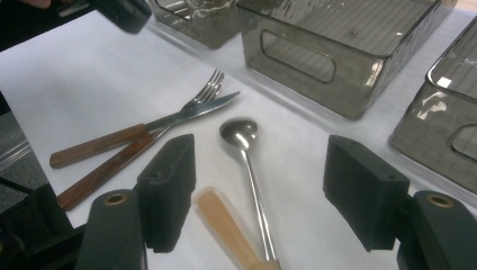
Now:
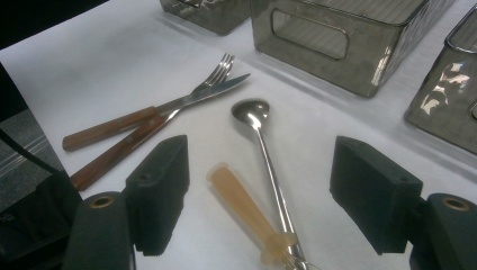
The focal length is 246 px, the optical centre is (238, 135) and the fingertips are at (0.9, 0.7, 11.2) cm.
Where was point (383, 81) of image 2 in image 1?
[369, 104]
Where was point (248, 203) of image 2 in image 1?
[232, 229]
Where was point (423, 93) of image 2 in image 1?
[408, 119]
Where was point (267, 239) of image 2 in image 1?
[249, 267]
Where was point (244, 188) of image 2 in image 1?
[229, 213]
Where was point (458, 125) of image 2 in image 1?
[439, 153]
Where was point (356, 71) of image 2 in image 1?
[343, 94]
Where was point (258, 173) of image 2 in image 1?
[243, 197]
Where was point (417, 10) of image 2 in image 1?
[402, 41]
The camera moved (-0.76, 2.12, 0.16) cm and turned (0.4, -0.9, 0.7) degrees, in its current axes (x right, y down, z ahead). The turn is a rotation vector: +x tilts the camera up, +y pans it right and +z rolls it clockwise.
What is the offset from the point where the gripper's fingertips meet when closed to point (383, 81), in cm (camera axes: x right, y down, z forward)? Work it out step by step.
Match in image 1: (369, 104)
Lens distortion: small
Without the rotation = (369, 104) rotated by (-0.4, 0.9, -0.7) degrees = (374, 104)
Disparity in y = 104 - 81 = 23 px
Pixels from centre = 104 - 135 = -31 px
Depth = (focal length × move down - pixels from centre × move ahead) / disparity = (246 × 2.12 - (-31) × 0.16) / 23 = (521.52 - (-4.96)) / 23 = 526.48 / 23 = 22.9 cm
Right of the camera = (x - centre x) × depth / focal length = (383 - 238) × 22.9 / 246 = 13.5 cm
Down from the camera = (y - centre y) × depth / focal length = (81 - 135) × 22.9 / 246 = -5.0 cm
From the fingertips = (right, down, depth) - fingertips = (13.5, -5.0, 22.9) - (0.9, 0.7, 11.2) = (12.6, -5.7, 11.7) cm
Is that point where the fingertips would close? no
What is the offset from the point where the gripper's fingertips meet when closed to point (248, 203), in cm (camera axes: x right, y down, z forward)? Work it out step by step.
Match in image 1: (232, 229)
Lens distortion: small
Without the rotation = (232, 229) rotated by (-0.4, 0.9, -0.7) degrees = (237, 231)
Disparity in y = 231 - 203 = 28 px
Pixels from centre = 231 - 135 = 96 px
Depth = (focal length × move down - pixels from centre × move ahead) / disparity = (246 × 2.12 - 96 × 0.16) / 28 = (521.52 - 15.36) / 28 = 506.16 / 28 = 18.1 cm
Right of the camera = (x - centre x) × depth / focal length = (248 - 238) × 18.1 / 246 = 0.7 cm
Down from the camera = (y - centre y) × depth / focal length = (203 - 135) × 18.1 / 246 = 5.0 cm
From the fingertips = (right, down, depth) - fingertips = (0.7, 5.0, 18.1) - (0.9, 0.7, 11.2) = (-0.2, 4.3, 6.9) cm
Is that point where the fingertips would close? no
